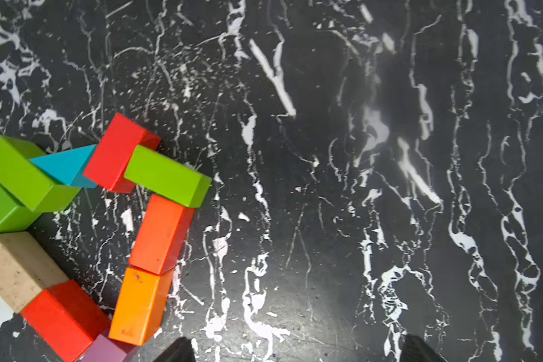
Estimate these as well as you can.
Prompt: How long is the orange bar in actual size?
Response: About 6.0 centimeters.

